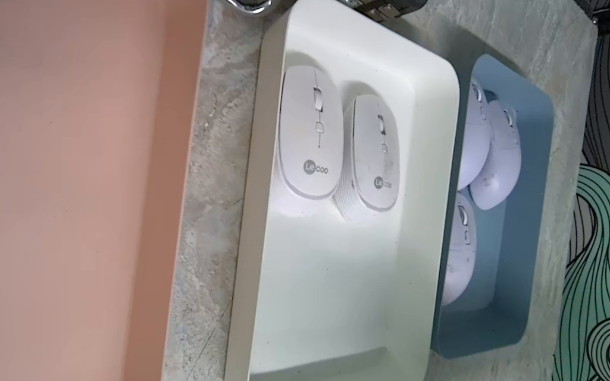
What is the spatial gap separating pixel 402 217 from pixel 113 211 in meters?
0.248

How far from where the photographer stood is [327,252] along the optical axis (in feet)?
1.062

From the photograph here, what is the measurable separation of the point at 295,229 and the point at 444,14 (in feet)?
0.847

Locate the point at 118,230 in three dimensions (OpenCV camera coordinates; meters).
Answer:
(-0.105, 0.022, 0.225)

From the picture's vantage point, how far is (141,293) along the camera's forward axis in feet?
0.738

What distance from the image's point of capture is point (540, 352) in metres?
0.605

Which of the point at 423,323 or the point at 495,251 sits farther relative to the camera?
the point at 495,251

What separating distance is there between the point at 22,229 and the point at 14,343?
54mm

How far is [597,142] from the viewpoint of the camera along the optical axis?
67.5 centimetres

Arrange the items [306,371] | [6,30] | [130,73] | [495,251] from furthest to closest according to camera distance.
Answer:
1. [495,251]
2. [306,371]
3. [130,73]
4. [6,30]

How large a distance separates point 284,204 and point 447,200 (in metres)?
0.156

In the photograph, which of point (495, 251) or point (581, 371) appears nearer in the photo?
point (495, 251)

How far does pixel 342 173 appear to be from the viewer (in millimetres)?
307

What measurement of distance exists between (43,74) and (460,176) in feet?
1.119

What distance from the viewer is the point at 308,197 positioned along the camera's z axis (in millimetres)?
273

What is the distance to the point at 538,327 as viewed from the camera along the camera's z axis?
1.946ft

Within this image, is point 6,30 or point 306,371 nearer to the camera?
point 6,30

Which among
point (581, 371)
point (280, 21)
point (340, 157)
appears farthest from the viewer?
point (581, 371)

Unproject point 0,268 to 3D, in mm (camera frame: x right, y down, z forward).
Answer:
(-149, 36, 195)

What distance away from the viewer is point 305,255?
310 mm

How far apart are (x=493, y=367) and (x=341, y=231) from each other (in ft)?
1.106

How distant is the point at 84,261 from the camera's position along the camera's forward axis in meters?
0.216

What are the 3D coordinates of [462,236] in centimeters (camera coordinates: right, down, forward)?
(14.9, 4.2, 38.0)
